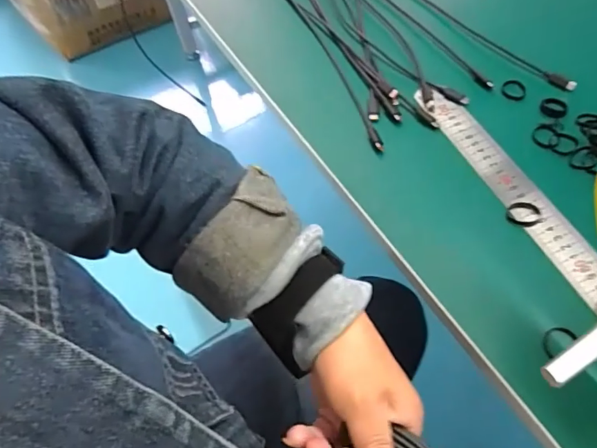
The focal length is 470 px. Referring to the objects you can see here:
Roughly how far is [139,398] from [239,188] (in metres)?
0.158

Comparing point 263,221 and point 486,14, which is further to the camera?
point 486,14

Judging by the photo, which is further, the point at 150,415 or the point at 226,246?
the point at 226,246

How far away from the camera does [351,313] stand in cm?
30.0

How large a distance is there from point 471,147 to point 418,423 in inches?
10.53

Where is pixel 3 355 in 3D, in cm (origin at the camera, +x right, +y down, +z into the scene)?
(-8.6, 3.9, 15.1)

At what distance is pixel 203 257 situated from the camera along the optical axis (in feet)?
0.991

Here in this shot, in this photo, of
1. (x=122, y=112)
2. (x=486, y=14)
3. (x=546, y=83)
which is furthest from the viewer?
(x=486, y=14)

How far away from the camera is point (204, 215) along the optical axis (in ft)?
1.005

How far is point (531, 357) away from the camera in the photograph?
330 millimetres

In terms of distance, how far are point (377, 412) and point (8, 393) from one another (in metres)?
0.188

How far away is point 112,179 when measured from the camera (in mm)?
280

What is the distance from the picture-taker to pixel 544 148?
42.9 cm

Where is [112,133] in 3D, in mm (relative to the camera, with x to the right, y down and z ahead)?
(-107, -53, 292)

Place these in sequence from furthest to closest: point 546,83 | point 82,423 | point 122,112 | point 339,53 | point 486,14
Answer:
1. point 486,14
2. point 339,53
3. point 546,83
4. point 122,112
5. point 82,423

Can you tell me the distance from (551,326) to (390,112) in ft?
0.827

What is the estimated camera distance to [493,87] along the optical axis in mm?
478

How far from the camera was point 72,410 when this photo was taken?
0.163m

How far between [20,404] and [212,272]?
15.6 centimetres

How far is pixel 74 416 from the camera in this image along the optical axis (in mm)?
163

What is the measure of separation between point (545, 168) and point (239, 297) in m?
0.313

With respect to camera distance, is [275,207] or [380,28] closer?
[275,207]

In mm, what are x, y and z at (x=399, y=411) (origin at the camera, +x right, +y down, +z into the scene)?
(60, 111, 277)
